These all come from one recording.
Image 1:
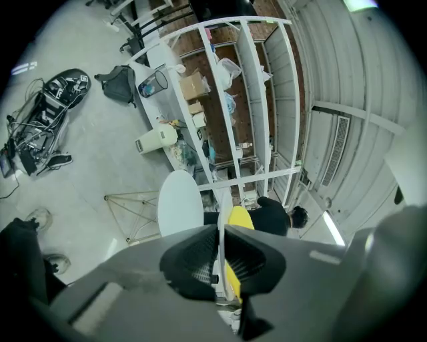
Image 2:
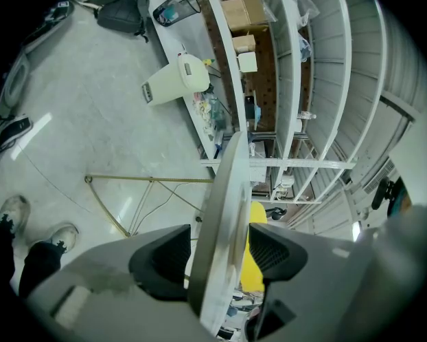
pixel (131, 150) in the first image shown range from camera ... 0.83 m
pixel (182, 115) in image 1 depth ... 1.45 m
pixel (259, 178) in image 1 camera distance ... 1.38 m
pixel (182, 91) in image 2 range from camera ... 0.50 m
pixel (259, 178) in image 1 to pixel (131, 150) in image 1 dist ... 1.61 m
